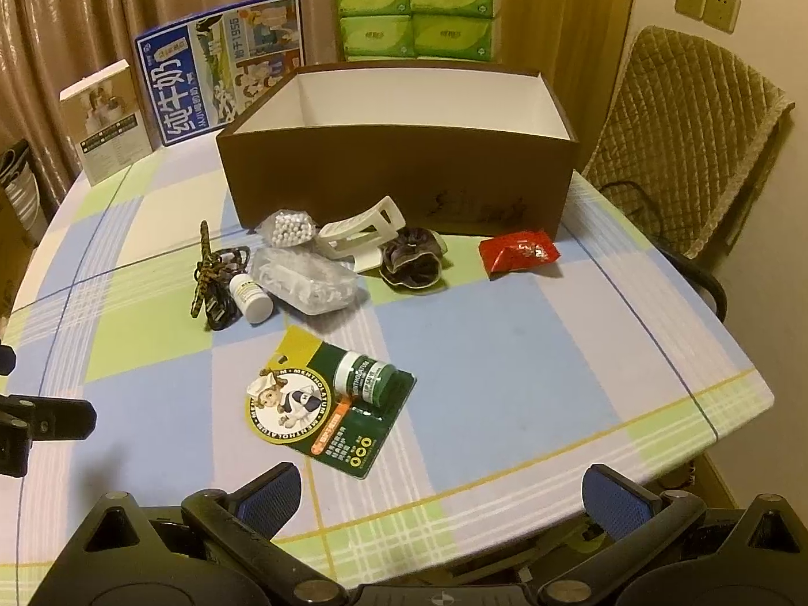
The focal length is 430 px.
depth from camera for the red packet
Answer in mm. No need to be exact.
374 mm.
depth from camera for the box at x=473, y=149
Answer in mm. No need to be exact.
342 mm.
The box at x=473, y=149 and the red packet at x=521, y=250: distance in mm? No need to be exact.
101 mm.
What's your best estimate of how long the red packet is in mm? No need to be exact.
68 mm.
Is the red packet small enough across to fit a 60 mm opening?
Yes.
